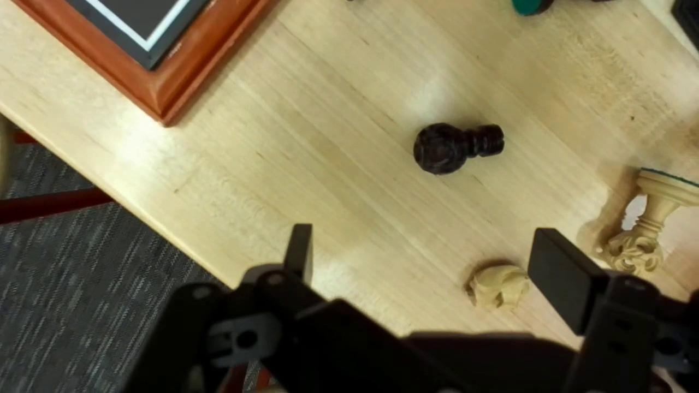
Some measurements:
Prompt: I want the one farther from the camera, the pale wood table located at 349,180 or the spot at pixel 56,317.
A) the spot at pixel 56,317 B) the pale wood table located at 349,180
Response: A)

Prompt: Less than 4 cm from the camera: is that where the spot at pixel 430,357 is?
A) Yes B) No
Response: B)

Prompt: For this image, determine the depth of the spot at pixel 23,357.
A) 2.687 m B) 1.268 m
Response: B)

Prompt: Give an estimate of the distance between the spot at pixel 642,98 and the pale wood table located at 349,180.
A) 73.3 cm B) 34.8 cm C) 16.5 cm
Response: C)

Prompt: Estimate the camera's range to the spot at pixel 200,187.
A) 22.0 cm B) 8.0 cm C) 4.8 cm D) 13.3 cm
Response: A)

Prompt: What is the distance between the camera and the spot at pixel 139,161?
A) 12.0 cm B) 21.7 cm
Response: B)

